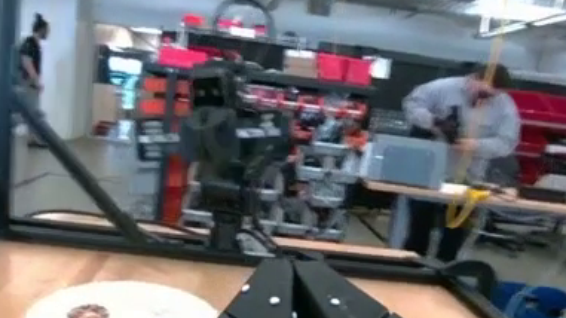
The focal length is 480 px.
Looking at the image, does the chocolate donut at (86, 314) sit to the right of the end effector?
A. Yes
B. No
B. No
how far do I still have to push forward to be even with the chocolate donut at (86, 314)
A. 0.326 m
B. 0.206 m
A. 0.326 m
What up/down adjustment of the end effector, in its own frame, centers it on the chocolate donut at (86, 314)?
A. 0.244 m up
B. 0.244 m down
B. 0.244 m down
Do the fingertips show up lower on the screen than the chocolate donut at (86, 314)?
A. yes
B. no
B. no
